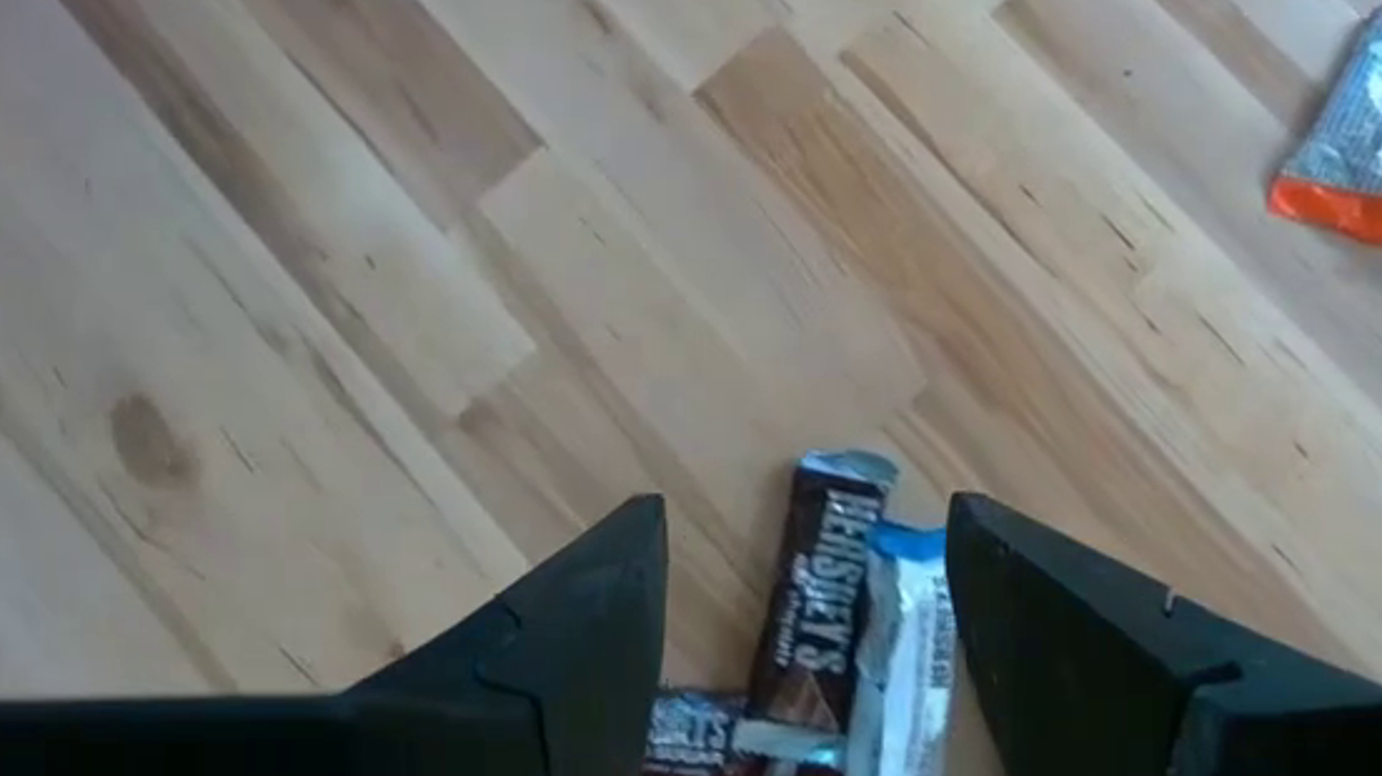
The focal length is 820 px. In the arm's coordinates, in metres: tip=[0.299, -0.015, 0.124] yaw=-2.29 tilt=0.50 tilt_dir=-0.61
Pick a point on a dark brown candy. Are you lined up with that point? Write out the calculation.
Dark brown candy: at (814, 602)
Spot straight below the gripper: (805, 512)
Gap right in the image ≈ 0.002 m
Gap up in the image ≈ -0.025 m
Image right, in the arm's axes = (cos(yaw), sin(yaw)) = (cos(-2.29), sin(-2.29)) = (-0.659, -0.752)
Image up, in the arm's axes = (-sin(yaw), cos(yaw)) = (0.752, -0.659)
Move = gap right × image right + gap up × image up = 0.002 × (-0.659, -0.752) + (-0.025) × (0.752, -0.659) = (-0.020, 0.015) m
Target = tip + move = (0.299, -0.015) + (-0.020, 0.015) = (0.279, 0.000) m
Length of the move = √((-0.020)² + 0.015²) = 0.025 m
Lined up (within 0.02 m)? 0.025 ≥ 0.02, so no
